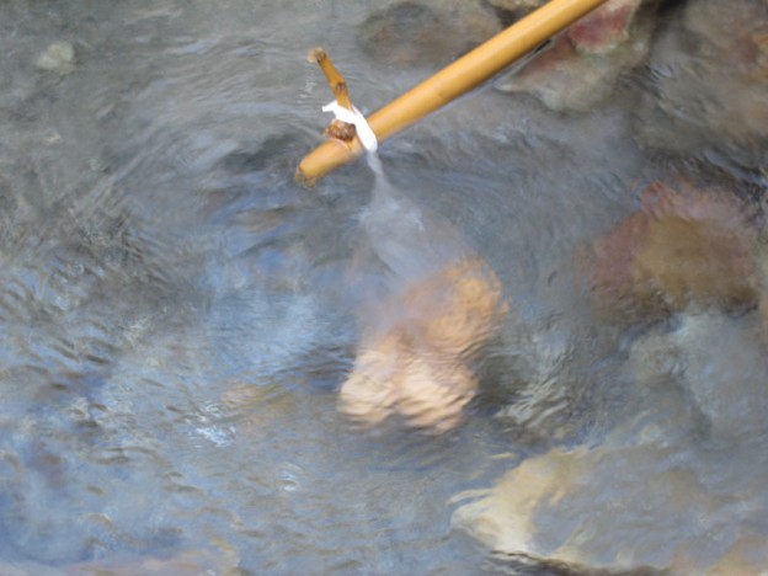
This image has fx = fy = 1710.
Quick one: depth of point <447, 172>, in centimeters? Number only.
Answer: 119.7
Find the depth of point <245, 483>. I need it in centimeters. Number only.
Answer: 106.4
Report the point-to-point distance between the white rope wrapping at <357, 123> and the small wooden stick at <337, 91>. I need it in centimeters. Number only.
Answer: 4.0
What's the 3D distance point <30, 27> to point <164, 334>, in centimeters? Number only.
Answer: 25.0
